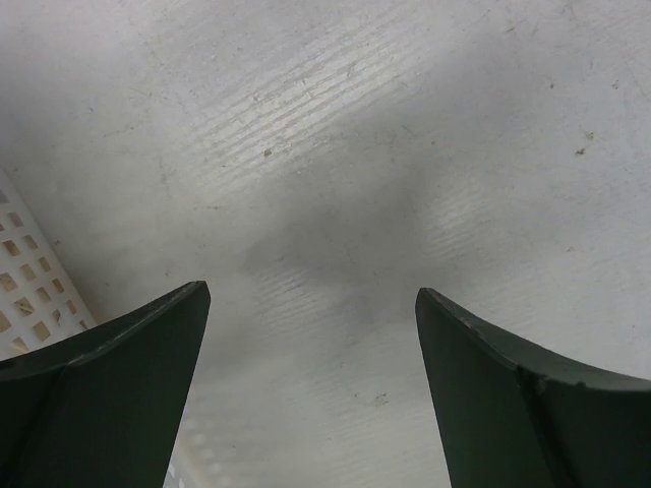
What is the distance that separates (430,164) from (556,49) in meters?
0.060

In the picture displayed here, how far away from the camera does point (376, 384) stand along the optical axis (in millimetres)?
194

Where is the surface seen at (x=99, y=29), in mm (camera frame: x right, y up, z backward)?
(-89, 86, -156)

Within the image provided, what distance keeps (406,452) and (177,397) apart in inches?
5.33

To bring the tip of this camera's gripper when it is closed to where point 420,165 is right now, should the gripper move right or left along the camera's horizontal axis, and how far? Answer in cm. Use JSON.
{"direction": "right", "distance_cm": 4.4}

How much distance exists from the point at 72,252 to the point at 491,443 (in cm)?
18.9

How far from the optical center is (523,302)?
0.176 metres

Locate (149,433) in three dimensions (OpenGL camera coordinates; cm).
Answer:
(-4.5, -4.8, -10.3)

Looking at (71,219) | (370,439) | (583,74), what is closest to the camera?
(583,74)

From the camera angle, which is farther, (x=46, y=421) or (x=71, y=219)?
(x=71, y=219)

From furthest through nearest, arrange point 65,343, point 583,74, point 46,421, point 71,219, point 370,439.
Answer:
point 370,439
point 71,219
point 583,74
point 65,343
point 46,421

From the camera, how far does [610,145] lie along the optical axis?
154 mm

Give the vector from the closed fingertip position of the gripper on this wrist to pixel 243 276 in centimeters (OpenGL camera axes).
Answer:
(-3.1, 0.5, -3.4)

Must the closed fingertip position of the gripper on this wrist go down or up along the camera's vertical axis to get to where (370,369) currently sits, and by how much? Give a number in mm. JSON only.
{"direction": "down", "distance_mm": 41}

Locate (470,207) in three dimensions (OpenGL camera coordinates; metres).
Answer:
(0.061, 0.017, -0.165)

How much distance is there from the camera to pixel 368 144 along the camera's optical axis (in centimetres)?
16.1

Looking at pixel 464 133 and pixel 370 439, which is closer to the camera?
pixel 464 133

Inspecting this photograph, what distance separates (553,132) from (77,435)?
0.580 feet

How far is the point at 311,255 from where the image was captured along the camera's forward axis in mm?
177

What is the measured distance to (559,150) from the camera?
0.156 m

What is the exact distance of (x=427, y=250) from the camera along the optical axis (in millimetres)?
172

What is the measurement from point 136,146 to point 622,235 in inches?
8.13

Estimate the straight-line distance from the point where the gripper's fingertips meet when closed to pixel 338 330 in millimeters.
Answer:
45

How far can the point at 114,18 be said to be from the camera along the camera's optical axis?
0.155 metres

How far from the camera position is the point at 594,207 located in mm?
161

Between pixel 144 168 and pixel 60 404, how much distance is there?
12.4 centimetres

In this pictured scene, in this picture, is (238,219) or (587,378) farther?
(238,219)
